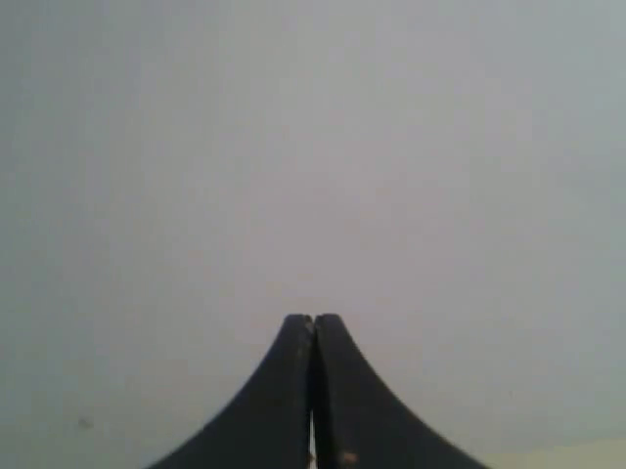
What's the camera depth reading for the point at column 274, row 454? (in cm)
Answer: 6.3 cm
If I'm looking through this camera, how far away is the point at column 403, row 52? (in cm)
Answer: 48.3 cm
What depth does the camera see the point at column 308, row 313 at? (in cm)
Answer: 56.6 cm
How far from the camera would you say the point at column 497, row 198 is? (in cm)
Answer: 50.6 cm
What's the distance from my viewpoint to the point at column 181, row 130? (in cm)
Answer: 52.6 cm
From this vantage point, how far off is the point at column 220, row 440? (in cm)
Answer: 6.7 cm
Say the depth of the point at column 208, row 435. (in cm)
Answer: 6.8 cm
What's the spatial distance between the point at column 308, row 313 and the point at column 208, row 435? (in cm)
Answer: 50.4 cm
